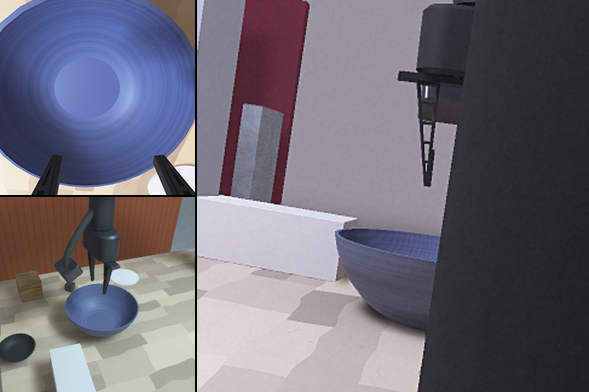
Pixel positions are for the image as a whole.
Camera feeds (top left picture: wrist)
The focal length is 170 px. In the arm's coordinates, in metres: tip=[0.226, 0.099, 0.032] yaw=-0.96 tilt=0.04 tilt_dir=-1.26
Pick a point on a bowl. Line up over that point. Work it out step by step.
Bowl: at (87, 88)
Where the gripper would land: (95, 84)
Error right in the image ≈ -0.009 m
Error up in the image ≈ -0.004 m
Image right, in the arm's axes = (cos(yaw), sin(yaw)) = (cos(-0.96), sin(-0.96)) = (0.574, -0.819)
Image up, in the arm's axes = (-sin(yaw), cos(yaw)) = (0.819, 0.574)
Move = error right × image right + error up × image up = -0.009 × (0.574, -0.819) + (-0.004) × (0.819, 0.574) = (-0.008, 0.005) m
Goal = tip + move = (0.226, 0.099) + (-0.008, 0.005) = (0.218, 0.104) m
Length of the move = √((-0.008)² + 0.005²) = 0.009 m
Lined up to begin with (within 0.02 m)? 0.009 < 0.02, so yes
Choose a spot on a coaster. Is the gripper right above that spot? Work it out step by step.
Coaster: at (187, 173)
Where the gripper would land: (95, 84)
Error right in the image ≈ 0.150 m
Error up in the image ≈ -0.154 m
Image right, in the arm's axes = (cos(yaw), sin(yaw)) = (cos(-0.96), sin(-0.96)) = (0.574, -0.819)
Image up, in the arm's axes = (-sin(yaw), cos(yaw)) = (0.819, 0.574)
Move = error right × image right + error up × image up = 0.150 × (0.574, -0.819) + (-0.154) × (0.819, 0.574) = (-0.040, -0.211) m
Goal = tip + move = (0.226, 0.099) + (-0.040, -0.211) = (0.186, -0.112) m
Length of the move = √((-0.040)² + (-0.211)²) = 0.215 m
Lined up (within 0.02 m)? 0.215 ≥ 0.02, so no
